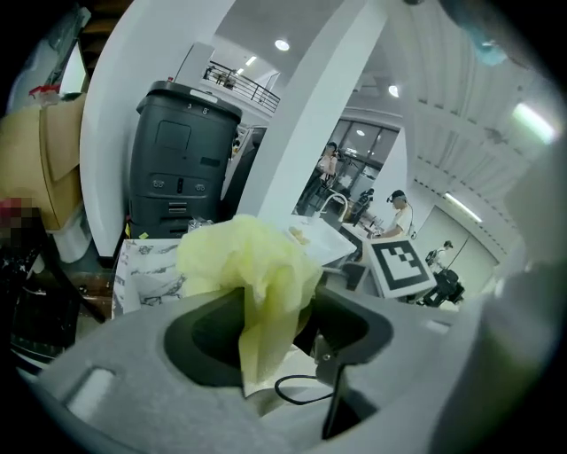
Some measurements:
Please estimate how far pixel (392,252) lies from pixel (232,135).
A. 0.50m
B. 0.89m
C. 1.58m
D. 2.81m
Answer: B. 0.89m
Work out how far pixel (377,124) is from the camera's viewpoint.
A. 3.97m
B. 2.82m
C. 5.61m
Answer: A. 3.97m
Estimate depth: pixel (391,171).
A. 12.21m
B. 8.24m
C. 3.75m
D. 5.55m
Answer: C. 3.75m
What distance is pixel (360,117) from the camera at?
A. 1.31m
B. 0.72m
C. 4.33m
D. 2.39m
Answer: C. 4.33m
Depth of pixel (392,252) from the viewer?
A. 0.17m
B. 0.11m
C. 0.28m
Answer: B. 0.11m
